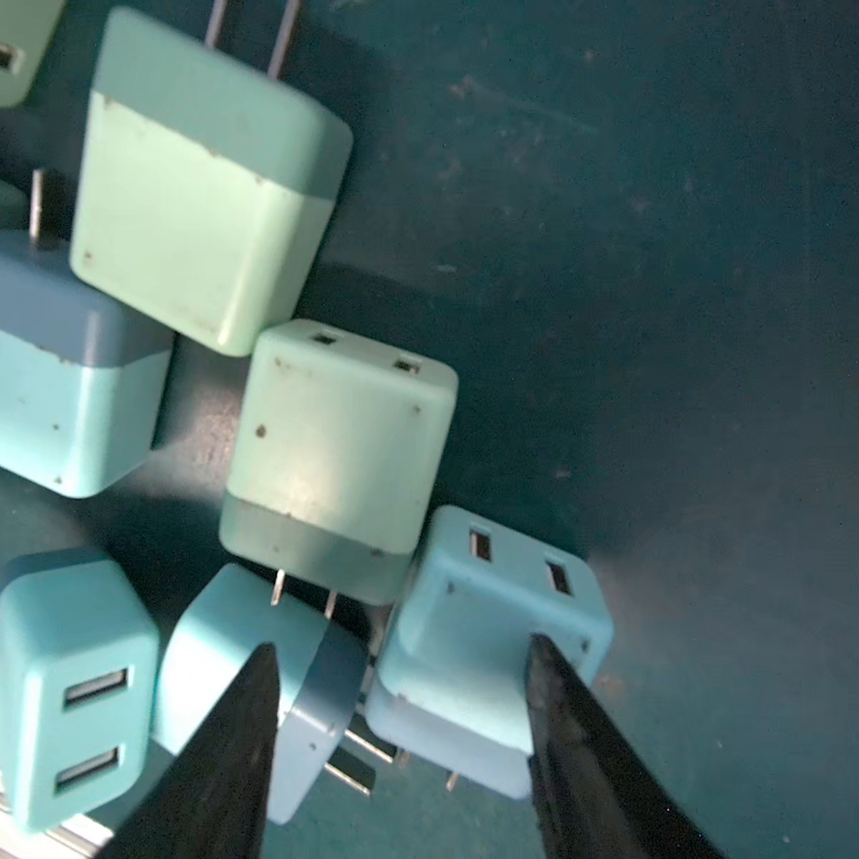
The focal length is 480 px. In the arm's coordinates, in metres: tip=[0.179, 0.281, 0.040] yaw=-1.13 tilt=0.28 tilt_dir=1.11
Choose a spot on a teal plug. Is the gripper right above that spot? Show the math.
Teal plug: pixel (71, 633)
Where the gripper would land: (416, 667)
Offset right in the picture ≈ -0.072 m
Offset up in the picture ≈ 0.004 m
Picture right, in the arm's axes = (cos(yaw), sin(yaw)) = (cos(-1.13), sin(-1.13)) = (0.427, -0.904)
Picture up, in the arm's axes = (-sin(yaw), cos(yaw)) = (0.904, 0.427)
Move = offset right × picture right + offset up × picture up = -0.072 × (0.427, -0.904) + 0.004 × (0.904, 0.427) = (-0.027, 0.067) m
New position = tip + move = (0.179, 0.281) + (-0.027, 0.067) = (0.152, 0.348) m
Length of the move = √((-0.027)² + 0.067²) = 0.072 m
Lined up (within 0.02 m)? 0.072 ≥ 0.02, so no
